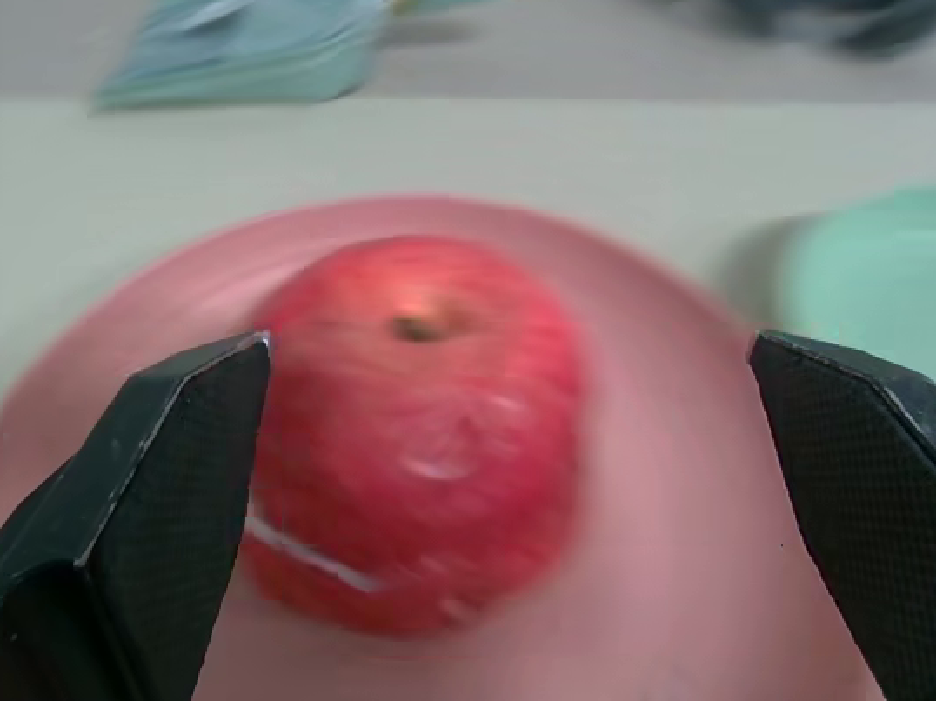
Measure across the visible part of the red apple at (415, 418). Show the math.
True span ≈ 7.8 cm
Opposite edges: (406, 633), (424, 235)
Span in pixels = √((424 - 406)² + (633 - 235)²) = 398 px
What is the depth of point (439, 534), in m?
0.116
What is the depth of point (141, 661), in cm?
6.2
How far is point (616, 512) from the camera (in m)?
0.166
